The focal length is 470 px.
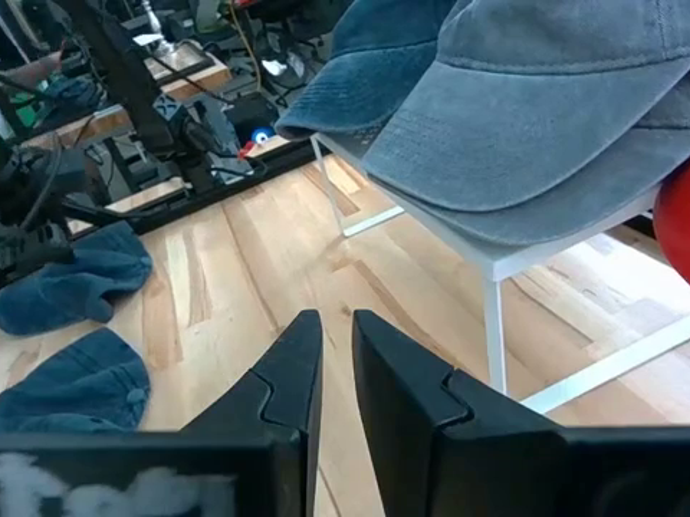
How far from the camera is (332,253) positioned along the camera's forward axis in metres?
0.563

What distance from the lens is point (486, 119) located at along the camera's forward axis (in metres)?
0.234

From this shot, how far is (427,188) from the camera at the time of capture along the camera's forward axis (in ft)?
0.766

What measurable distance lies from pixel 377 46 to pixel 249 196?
1.445 ft

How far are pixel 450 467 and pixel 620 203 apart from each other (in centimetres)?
20.9

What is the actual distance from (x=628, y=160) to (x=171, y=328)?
462 millimetres

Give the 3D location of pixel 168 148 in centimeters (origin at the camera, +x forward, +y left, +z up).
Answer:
(68.0, 26.6, 16.6)

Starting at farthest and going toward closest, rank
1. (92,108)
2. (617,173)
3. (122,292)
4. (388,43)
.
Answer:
(92,108), (122,292), (388,43), (617,173)

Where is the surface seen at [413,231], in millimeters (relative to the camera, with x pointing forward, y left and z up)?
(558, -78, 31)

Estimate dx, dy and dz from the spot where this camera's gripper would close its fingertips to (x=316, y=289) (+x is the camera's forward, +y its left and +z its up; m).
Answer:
(0.406, 0.032, -0.016)

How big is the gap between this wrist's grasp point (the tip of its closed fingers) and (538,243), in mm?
150

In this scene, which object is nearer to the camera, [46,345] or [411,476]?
[411,476]

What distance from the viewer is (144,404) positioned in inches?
16.98

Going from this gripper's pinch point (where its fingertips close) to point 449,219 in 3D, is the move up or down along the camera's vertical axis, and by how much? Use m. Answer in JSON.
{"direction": "up", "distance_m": 0.037}

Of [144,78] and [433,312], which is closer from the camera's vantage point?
[433,312]

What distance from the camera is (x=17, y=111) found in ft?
6.175

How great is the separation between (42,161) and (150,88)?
20.3 centimetres

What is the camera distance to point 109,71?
0.600 m

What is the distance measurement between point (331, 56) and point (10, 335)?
1.864ft

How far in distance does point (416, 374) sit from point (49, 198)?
540 mm

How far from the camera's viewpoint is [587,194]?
0.228m

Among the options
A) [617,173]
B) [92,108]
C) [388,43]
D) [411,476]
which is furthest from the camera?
[92,108]

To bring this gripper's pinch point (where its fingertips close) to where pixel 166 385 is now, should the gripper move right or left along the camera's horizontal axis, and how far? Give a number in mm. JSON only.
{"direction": "left", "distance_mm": 179}

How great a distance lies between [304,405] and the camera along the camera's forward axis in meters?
0.064

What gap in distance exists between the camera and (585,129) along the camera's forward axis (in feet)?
0.733

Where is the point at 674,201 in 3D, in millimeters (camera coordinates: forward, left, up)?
(239, -158, 27)

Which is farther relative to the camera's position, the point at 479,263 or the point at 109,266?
the point at 109,266
